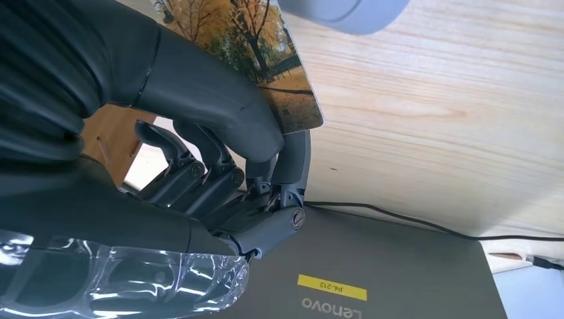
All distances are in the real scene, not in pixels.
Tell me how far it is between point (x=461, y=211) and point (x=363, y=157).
15.0 cm.
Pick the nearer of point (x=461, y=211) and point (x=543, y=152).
Point (x=543, y=152).
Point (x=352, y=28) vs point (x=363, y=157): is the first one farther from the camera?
No.
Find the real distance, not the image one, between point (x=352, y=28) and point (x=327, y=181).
21.5 cm.
